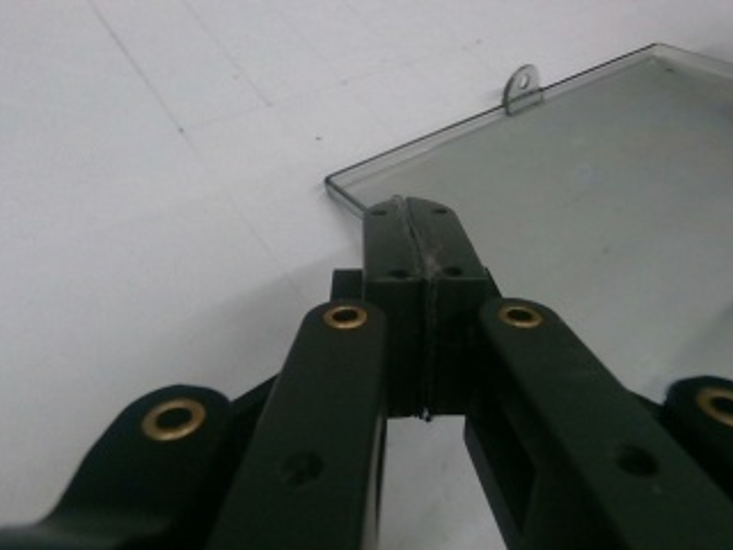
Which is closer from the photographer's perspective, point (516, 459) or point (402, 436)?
point (516, 459)

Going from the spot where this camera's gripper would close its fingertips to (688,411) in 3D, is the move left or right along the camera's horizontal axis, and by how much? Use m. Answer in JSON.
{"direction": "right", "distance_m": 0.032}

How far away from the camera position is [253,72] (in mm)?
176

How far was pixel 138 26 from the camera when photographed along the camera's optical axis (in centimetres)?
17.9

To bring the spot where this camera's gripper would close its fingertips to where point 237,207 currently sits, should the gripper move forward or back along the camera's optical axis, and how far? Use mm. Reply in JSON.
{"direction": "forward", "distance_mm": 36}

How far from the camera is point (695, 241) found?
168 millimetres

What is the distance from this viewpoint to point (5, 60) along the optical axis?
0.520 ft

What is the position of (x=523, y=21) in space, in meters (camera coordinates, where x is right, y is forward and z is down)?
(0.072, 0.226, -0.117)

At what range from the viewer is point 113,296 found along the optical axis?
12.2 centimetres

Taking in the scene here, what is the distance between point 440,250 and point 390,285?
16 millimetres

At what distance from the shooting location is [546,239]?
6.16 inches

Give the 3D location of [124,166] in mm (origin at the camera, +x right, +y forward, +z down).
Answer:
(-70, 144, -31)

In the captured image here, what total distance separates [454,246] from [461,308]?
0.052 feet

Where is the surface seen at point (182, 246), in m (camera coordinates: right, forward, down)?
(-0.049, 0.133, -0.008)

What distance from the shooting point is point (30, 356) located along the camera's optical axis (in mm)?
112

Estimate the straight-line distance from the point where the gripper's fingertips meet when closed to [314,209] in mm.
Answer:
48

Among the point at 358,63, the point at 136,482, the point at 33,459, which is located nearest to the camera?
the point at 136,482

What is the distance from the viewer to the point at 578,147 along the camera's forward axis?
18.4 centimetres

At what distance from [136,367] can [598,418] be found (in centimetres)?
9.8

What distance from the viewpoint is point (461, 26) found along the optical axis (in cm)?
21.5

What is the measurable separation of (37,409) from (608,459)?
0.110 metres

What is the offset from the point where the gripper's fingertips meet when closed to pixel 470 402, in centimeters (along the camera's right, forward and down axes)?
(1.1, -2.2, 2.7)

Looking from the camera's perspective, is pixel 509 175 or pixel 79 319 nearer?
pixel 79 319

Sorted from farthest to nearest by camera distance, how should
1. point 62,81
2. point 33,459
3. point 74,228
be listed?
point 62,81, point 74,228, point 33,459

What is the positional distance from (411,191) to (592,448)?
0.115 meters

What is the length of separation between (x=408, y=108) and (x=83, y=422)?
5.48 inches

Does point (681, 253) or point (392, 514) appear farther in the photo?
point (681, 253)
